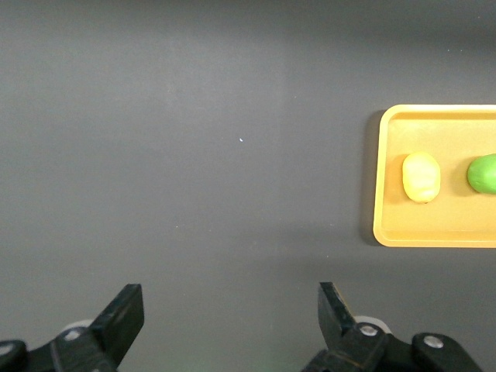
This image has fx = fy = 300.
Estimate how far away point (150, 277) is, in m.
0.624
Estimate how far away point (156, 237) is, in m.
0.611
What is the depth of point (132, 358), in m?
0.653
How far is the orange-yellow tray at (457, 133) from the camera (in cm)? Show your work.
True span ≈ 26.4 cm
Edge pixels: (434, 247), (435, 106)
Apparent span = √((435 - 434)² + (247 - 106)²) = 141 px
Distance from the camera = focal length × true span / apparent span = 300 × 26.4 / 141 = 56.2 cm
